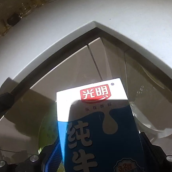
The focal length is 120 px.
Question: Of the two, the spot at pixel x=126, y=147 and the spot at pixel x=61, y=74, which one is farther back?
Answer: The spot at pixel x=61, y=74.

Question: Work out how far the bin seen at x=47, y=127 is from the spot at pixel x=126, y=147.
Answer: Roughly 30.1 cm.

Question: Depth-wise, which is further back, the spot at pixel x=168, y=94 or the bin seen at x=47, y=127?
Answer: The bin seen at x=47, y=127.

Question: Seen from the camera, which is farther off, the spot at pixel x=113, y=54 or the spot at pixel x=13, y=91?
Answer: The spot at pixel x=113, y=54.

